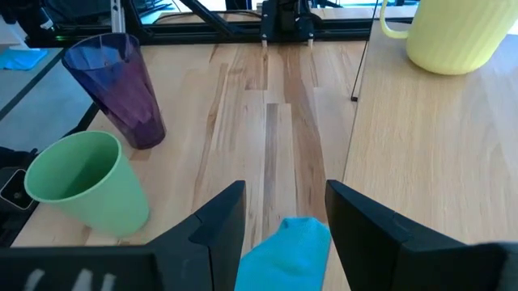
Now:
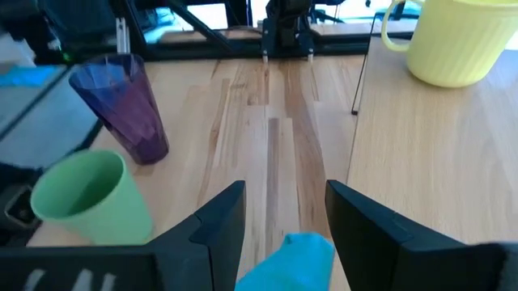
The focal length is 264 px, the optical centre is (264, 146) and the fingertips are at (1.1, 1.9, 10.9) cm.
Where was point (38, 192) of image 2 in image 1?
[32, 174]
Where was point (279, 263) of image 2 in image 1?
[276, 246]
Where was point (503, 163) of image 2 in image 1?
[502, 147]
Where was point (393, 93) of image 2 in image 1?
[393, 80]
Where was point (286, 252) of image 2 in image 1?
[283, 236]
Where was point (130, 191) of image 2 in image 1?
[126, 176]
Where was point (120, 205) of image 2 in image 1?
[116, 188]
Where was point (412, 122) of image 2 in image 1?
[413, 109]
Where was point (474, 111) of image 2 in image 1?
[476, 98]
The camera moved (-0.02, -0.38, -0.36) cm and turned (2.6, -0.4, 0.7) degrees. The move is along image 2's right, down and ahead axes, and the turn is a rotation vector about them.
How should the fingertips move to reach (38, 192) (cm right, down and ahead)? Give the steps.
Same point in image 1: (32, 174)
Lens distortion: small
With the camera's turn undone = (32, 174) rotated by (-2.6, 0.4, -0.7) degrees = (34, 189)
Disparity in x = 34 - 38 = -4 px, too small to triangulate
Estimated depth: about 25.0 cm
Right of the camera: about -21.8 cm
Down from the camera: about 4.5 cm
Offset = (right, down, depth) - fingertips = (-21.8, 4.5, 25.0) - (1.1, 1.9, 10.9) = (-22.9, 2.6, 14.1) cm
Would the fingertips close on that exact spot? no
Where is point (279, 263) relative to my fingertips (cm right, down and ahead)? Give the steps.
Same point in image 1: (276, 246)
Lens distortion: small
With the camera's turn undone = (276, 246) rotated by (-2.6, 0.4, -0.7) degrees = (279, 260)
Disparity in y = 260 - 263 = -3 px, too small to triangulate
Estimated depth: about 27.6 cm
Right of the camera = (x - centre x) * depth / focal length = (279 - 264) * 27.6 / 264 = 1.6 cm
Down from the camera = (y - centre y) * depth / focal length = (263 - 146) * 27.6 / 264 = 12.2 cm
Offset = (right, down, depth) - fingertips = (1.6, 12.2, 27.6) - (1.1, 1.9, 10.9) = (0.5, 10.3, 16.7) cm
Would the fingertips close on that exact spot? no
